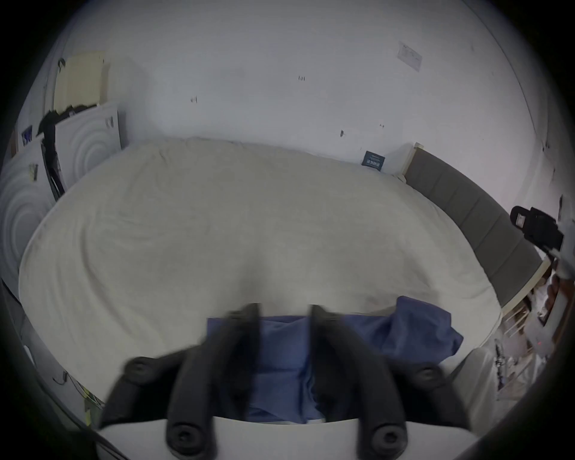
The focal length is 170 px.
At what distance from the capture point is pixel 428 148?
39.04 inches

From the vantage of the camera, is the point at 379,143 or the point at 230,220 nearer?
the point at 230,220

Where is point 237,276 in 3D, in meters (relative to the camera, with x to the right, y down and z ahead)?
(-0.086, 0.079, 0.278)

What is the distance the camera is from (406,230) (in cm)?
51.5

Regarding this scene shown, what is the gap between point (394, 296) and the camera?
307 mm

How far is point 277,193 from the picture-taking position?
19.96 inches

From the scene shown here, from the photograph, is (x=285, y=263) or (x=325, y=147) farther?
(x=325, y=147)

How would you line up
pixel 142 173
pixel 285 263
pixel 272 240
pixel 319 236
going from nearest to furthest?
pixel 285 263 < pixel 272 240 < pixel 319 236 < pixel 142 173

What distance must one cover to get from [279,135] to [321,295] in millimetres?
1000

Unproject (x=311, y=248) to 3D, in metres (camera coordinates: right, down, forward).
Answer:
(0.051, 0.038, 0.364)

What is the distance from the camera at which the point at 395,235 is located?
477 mm

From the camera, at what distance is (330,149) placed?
1045 mm

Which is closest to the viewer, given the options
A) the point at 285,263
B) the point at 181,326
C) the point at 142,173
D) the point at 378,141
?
the point at 181,326

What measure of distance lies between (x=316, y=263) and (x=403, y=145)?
1283mm

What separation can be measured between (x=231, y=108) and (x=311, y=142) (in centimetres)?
56.0

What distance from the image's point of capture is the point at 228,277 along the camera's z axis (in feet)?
0.90

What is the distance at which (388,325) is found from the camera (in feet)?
0.70

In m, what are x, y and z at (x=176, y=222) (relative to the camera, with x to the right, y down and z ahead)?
(-0.252, -0.018, 0.333)

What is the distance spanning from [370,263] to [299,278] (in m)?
0.18

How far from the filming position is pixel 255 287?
271 millimetres

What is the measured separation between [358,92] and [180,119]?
1.16 metres

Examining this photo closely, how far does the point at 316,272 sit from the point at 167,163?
676 mm

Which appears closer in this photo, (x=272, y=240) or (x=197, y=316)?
(x=197, y=316)
